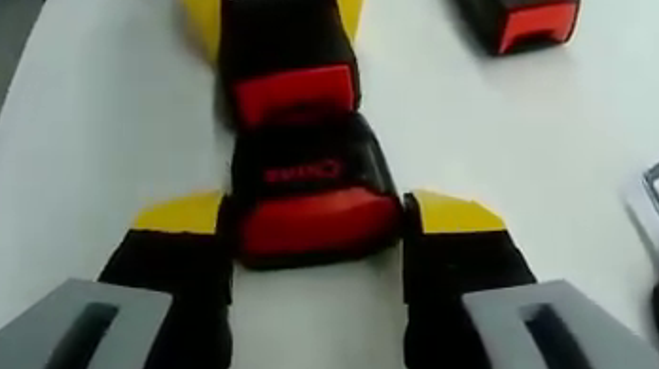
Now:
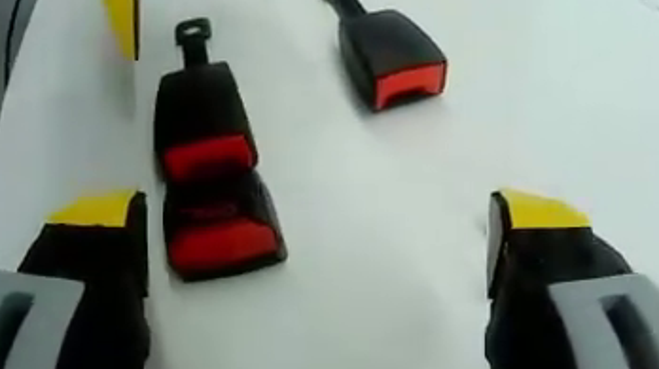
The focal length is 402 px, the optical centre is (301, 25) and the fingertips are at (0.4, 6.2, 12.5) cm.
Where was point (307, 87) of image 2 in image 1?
[412, 24]
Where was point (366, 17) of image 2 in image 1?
out of view
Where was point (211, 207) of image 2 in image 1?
[303, 165]
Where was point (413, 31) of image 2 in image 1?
out of view
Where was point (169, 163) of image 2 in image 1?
[240, 99]
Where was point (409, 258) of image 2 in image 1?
[550, 236]
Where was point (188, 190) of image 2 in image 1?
[269, 139]
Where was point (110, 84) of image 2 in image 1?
[168, 14]
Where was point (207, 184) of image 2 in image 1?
[296, 131]
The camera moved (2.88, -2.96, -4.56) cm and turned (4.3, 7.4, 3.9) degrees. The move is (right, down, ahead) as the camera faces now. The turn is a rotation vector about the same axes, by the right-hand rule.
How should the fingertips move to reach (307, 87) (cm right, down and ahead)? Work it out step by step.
In image 1: (412, 24)
Lens distortion: small
Corrected for the turn = (412, 24) rotated by (-4.3, -7.4, -3.9) degrees = (359, 48)
Shift in x = 359 - 307 = 52 px
Pixels from centre = 359 - 301 = 58 px
Depth = (focal length * move right - pixels from centre * move ahead) / shift = (402 * 2.88 - 58 * (-4.56)) / 52 = (1157.76 - (-264.48)) / 52 = 1422.24 / 52 = 27.4 cm
Right of the camera = (x - centre x) * depth / focal length = (307 - 301) * 27.4 / 402 = 0.4 cm
Down from the camera = (y - centre y) * depth / focal length = (87 - 25) * 27.4 / 402 = 4.2 cm
From the fingertips = (right, down, depth) - fingertips = (0.4, 4.2, 27.4) - (0.4, 6.2, 12.5) = (0.0, -2.0, 14.9) cm
Is that point where the fingertips would close? no
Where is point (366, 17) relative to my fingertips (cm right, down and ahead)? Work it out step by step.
In image 1: out of view, so can't triangulate
Depth ~ 27.9 cm
Right of the camera = (x - centre x) * depth / focal length = (366 - 301) * 27.9 / 402 = 4.5 cm
Down from the camera = (y - centre y) * depth / focal length = (17 - 25) * 27.9 / 402 = -0.6 cm
From the fingertips = (right, down, depth) - fingertips = (4.5, -0.6, 27.9) - (0.4, 6.2, 12.5) = (4.1, -6.8, 15.4) cm
Is that point where the fingertips would close? no
